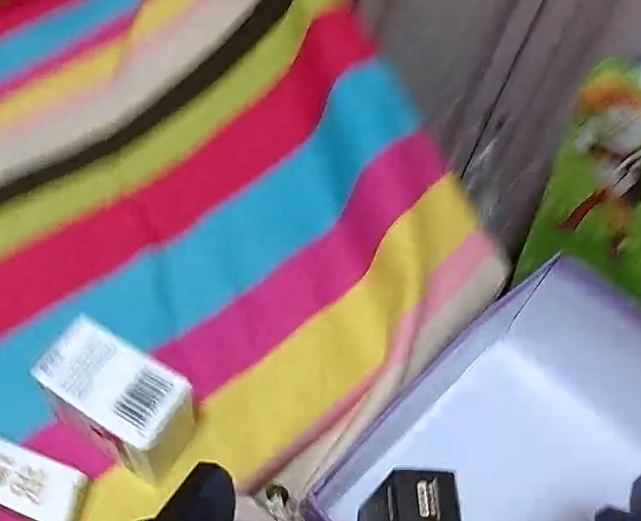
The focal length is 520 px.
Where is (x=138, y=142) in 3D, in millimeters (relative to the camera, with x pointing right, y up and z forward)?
(-160, 103, 422)

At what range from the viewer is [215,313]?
1.045 ft

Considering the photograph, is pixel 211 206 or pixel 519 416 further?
pixel 519 416

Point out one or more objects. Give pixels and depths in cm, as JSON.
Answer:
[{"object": "striped cloth", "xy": [176, 153], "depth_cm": 41.0}]

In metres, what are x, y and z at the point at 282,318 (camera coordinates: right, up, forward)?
(-0.024, -0.035, 0.322)

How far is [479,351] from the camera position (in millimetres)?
465

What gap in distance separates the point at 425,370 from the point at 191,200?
0.210 meters

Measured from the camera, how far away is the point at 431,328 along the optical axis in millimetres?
345

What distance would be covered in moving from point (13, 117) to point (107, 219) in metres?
0.202

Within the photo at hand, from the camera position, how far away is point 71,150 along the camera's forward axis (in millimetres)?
411

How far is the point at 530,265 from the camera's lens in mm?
733

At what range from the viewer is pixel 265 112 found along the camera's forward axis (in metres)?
0.413

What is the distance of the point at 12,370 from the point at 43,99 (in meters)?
0.315

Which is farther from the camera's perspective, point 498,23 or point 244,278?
point 498,23

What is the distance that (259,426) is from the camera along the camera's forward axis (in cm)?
27.1

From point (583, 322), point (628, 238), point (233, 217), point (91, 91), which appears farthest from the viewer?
point (628, 238)

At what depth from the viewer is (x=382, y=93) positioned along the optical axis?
406mm

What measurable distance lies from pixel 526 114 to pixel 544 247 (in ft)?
1.408
